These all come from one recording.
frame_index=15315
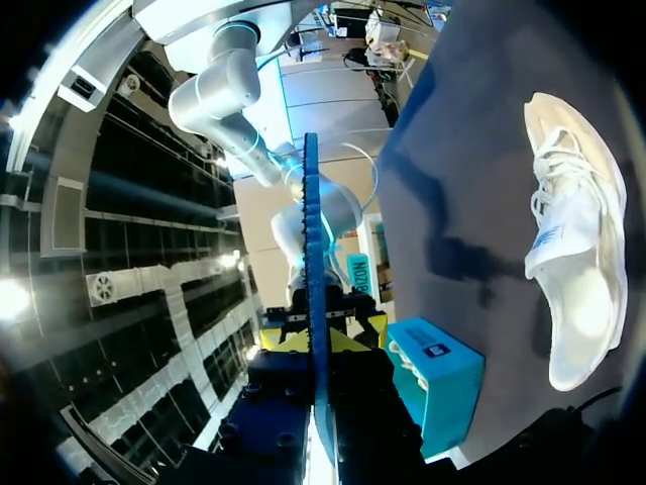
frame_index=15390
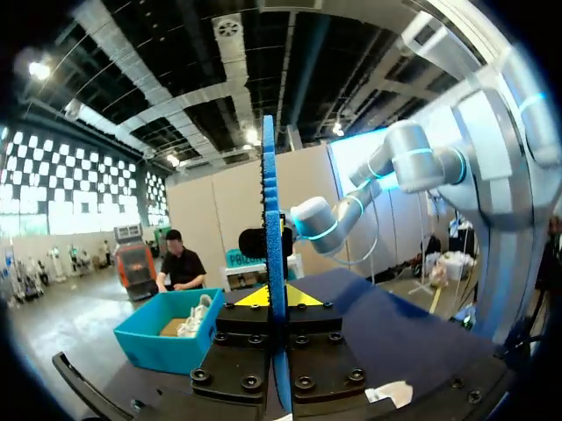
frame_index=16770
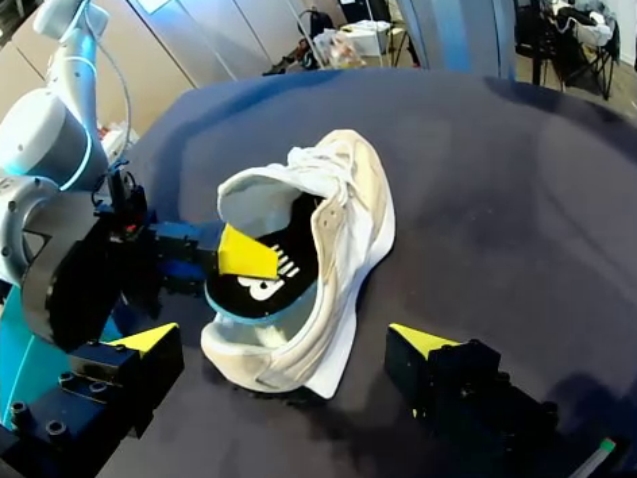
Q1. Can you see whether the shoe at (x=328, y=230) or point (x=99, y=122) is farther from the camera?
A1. Point (x=99, y=122)

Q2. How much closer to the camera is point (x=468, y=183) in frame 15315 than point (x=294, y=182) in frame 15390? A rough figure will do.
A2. 1.9 m

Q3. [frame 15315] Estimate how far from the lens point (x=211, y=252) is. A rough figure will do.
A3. 5.7 m

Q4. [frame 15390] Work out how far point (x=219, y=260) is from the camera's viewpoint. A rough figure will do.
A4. 2.4 m

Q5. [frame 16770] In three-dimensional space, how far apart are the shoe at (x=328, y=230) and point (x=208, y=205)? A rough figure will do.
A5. 0.3 m

